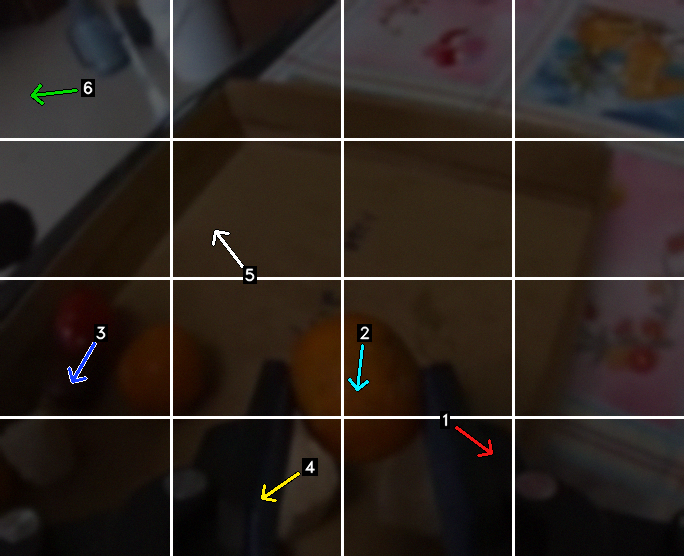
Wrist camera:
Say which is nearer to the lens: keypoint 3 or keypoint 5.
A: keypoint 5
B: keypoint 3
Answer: B: keypoint 3
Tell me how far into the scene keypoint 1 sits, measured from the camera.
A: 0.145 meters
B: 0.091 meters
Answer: B: 0.091 meters
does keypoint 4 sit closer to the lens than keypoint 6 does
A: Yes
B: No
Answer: A: Yes
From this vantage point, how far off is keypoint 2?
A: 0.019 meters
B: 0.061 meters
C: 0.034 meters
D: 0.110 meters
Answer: D: 0.110 meters
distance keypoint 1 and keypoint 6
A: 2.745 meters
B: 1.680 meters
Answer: A: 2.745 meters
